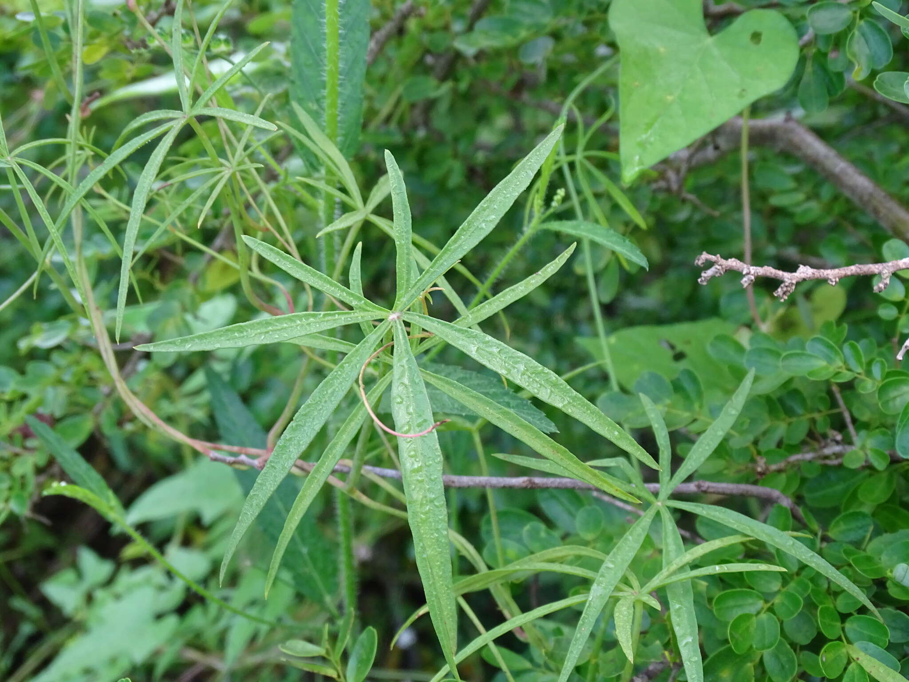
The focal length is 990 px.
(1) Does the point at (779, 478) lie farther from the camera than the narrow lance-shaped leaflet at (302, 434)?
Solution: Yep
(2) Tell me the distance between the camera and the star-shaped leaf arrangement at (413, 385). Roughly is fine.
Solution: Approx. 263 mm
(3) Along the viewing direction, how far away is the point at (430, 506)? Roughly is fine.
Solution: Approx. 250 mm
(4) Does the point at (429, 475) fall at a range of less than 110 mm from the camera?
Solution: Nope
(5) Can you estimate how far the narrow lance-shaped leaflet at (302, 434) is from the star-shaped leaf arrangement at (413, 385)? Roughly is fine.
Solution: Approx. 32 mm
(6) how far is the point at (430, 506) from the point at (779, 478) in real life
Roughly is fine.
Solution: Approx. 166 mm
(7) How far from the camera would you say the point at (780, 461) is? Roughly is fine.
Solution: Approx. 362 mm
